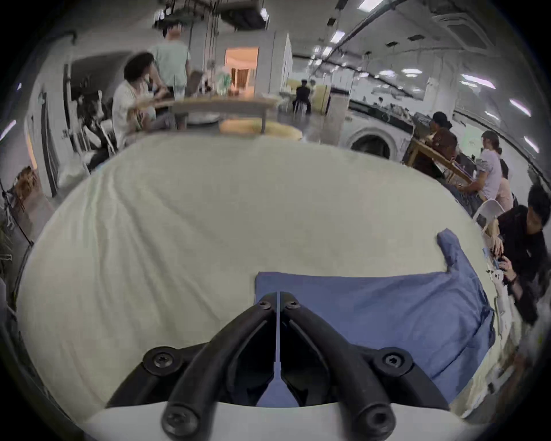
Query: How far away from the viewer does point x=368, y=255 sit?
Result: ~26 cm.
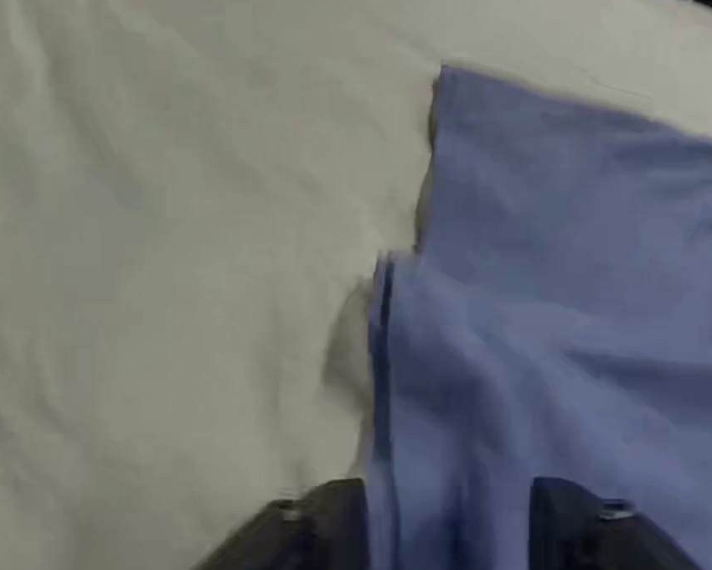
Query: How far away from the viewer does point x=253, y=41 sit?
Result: ~32 cm.
